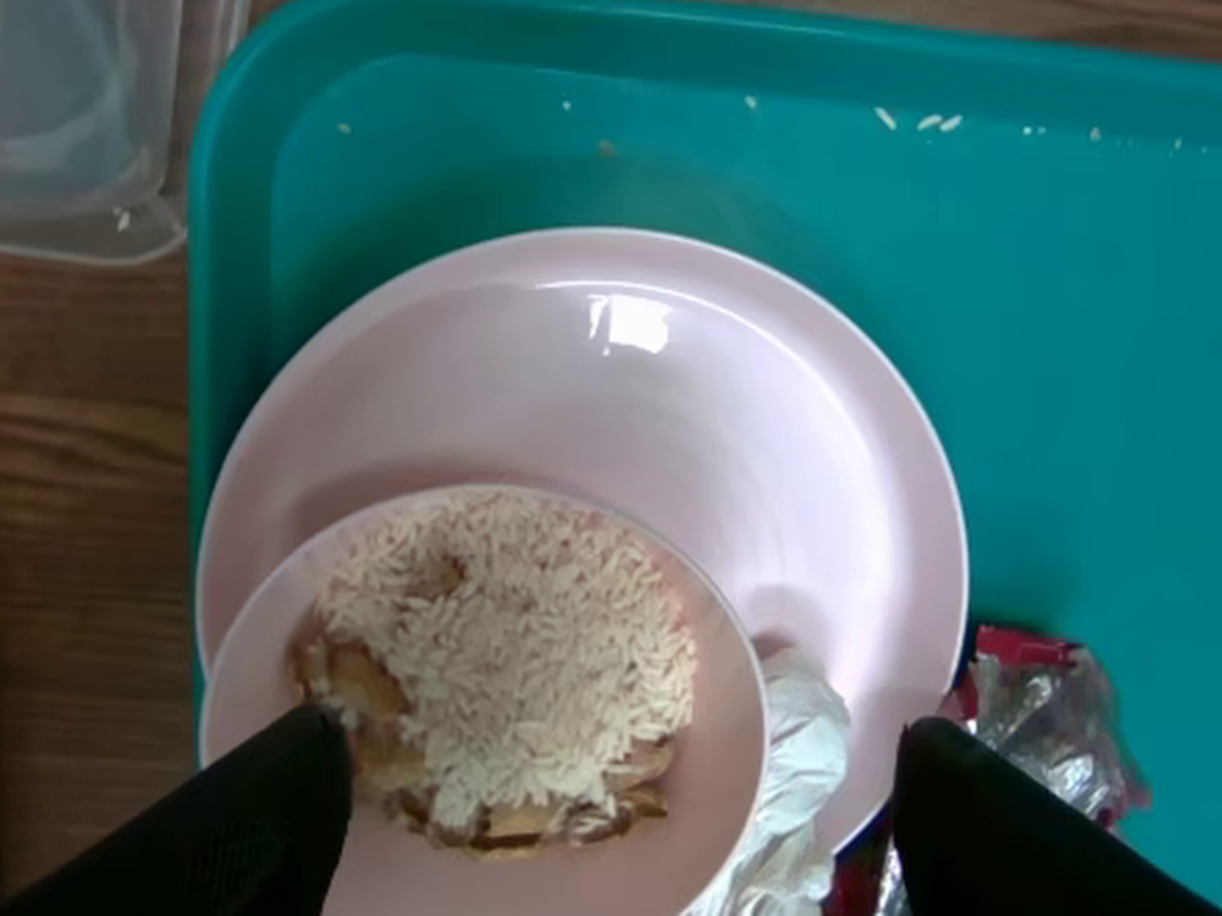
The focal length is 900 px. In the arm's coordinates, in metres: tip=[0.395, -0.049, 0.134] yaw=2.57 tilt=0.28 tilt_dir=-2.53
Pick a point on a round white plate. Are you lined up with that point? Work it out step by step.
Round white plate: at (608, 365)
Where the gripper would land: (564, 465)
Error right in the image ≈ 0.010 m
Error up in the image ≈ 0.025 m
Image right, in the arm's axes = (cos(yaw), sin(yaw)) = (cos(2.57), sin(2.57)) = (-0.841, 0.541)
Image up, in the arm's axes = (-sin(yaw), cos(yaw)) = (-0.541, -0.841)
Move = error right * image right + error up * image up = 0.010 * (-0.841, 0.541) + 0.025 * (-0.541, -0.841) = (-0.022, -0.016) m
New position = tip + move = (0.395, -0.049) + (-0.022, -0.016) = (0.373, -0.065) m
Distance to move = sqrt((-0.022)^2 + (-0.016)^2) = 0.027 m
Lined up (within 0.02 m)? 0.027 >= 0.02, so no
